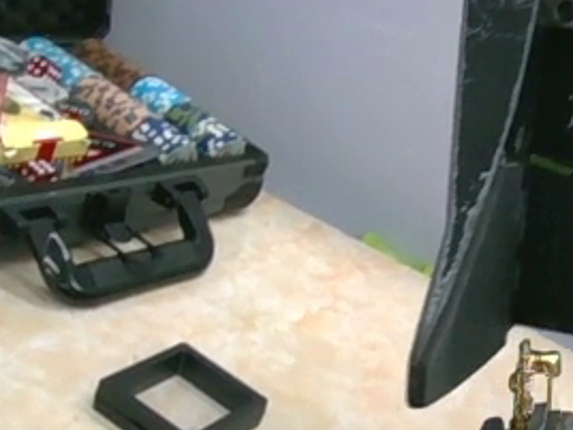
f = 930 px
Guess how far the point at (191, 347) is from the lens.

24.0 in.

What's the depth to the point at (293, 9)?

34.8 in.

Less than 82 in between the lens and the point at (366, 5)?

Yes.

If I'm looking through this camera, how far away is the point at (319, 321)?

27.7 in.

